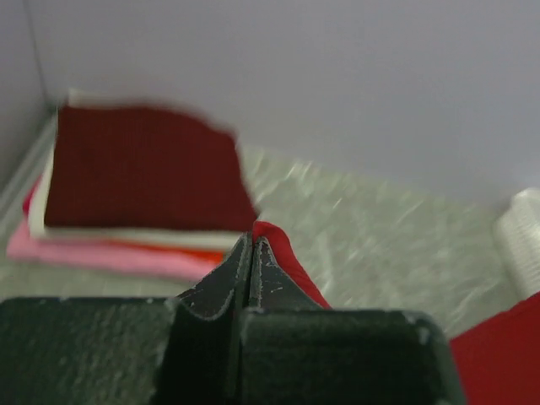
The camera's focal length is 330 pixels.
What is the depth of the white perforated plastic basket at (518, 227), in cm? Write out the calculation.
True size ≈ 19.6 cm
Edges: (517, 194), (517, 284)
Size in the image = 284 − 194 = 90 px
Depth = focal length × true size / size in the image = 330 × 19.6 / 90 = 71.9 cm
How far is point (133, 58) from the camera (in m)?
0.533
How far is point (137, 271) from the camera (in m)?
0.435
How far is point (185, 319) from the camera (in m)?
0.040
